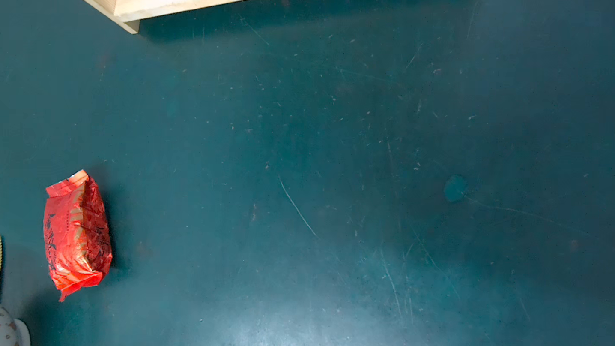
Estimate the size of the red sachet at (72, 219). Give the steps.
True size: about 9.2 cm
Edges: (66, 179), (84, 287)
Apparent size = sqrt((84 - 66)^2 + (287 - 179)^2) = 109 px
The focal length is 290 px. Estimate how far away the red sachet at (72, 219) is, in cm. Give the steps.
Depth = focal length * true size / apparent size = 290 * 9.2 / 109 = 24.5 cm
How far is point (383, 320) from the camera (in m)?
0.185
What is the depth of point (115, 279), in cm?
26.1
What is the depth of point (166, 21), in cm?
27.5
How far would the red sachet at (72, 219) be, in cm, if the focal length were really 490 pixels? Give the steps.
Depth = focal length * true size / apparent size = 490 * 9.2 / 109 = 41.4 cm
